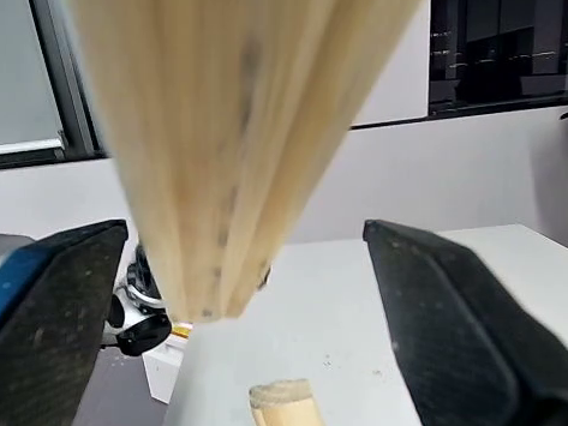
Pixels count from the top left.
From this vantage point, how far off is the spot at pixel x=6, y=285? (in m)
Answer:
0.061 m
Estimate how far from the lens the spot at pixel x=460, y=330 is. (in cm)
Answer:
6.4 cm
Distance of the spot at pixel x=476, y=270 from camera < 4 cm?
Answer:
No
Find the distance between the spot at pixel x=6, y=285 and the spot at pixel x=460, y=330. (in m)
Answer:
0.079 m
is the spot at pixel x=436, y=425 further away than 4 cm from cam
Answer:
Yes
